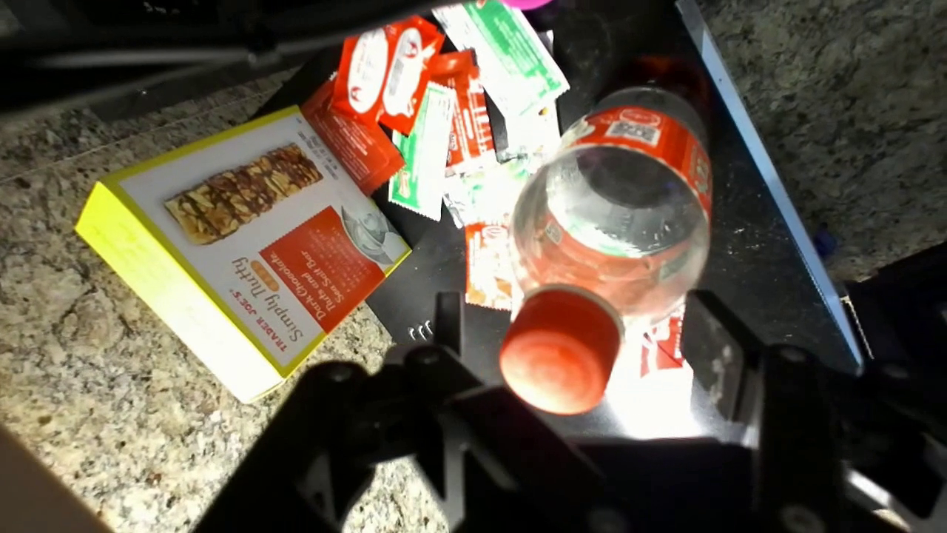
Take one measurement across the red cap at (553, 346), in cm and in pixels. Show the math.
Actual size ≈ 2.8 cm
Opposite edges: (508, 331), (612, 367)
Apparent size = √((612 - 508)² + (367 - 331)²) = 110 px
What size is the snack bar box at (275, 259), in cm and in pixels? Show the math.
Actual size ≈ 13.4 cm
Opposite edges: (171, 152), (337, 324)
Apparent size = √((337 - 171)² + (324 - 152)²) = 239 px
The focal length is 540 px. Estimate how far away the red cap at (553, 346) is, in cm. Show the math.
Distance from the camera = focal length · actual size / apparent size = 540 · 2.8 / 110 = 13.7 cm
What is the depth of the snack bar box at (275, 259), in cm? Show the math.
Distance from the camera = focal length · actual size / apparent size = 540 · 13.4 / 239 = 30.3 cm
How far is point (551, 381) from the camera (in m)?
0.137
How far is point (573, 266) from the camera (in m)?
0.168
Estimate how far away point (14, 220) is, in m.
0.363
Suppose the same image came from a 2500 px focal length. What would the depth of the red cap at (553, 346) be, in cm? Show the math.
Distance from the camera = focal length · actual size / apparent size = 2500 · 2.8 / 110 = 63.6 cm
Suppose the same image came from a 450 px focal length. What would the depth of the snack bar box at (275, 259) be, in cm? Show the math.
Distance from the camera = focal length · actual size / apparent size = 450 · 13.4 / 239 = 25.2 cm
